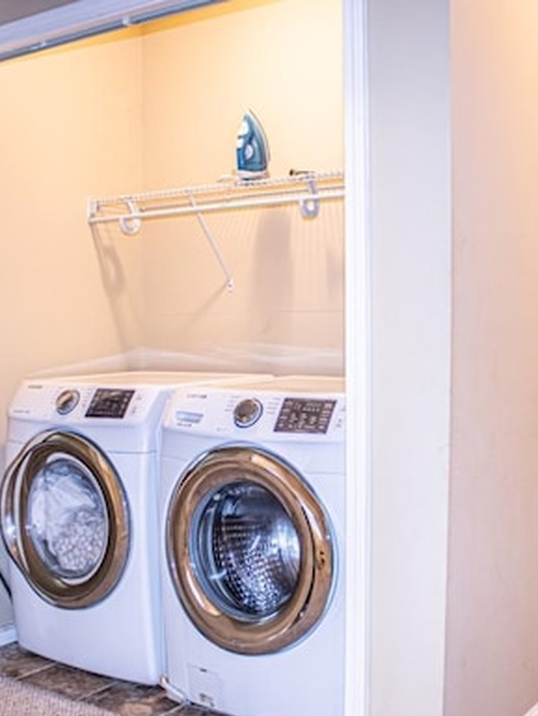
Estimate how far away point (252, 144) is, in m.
3.076
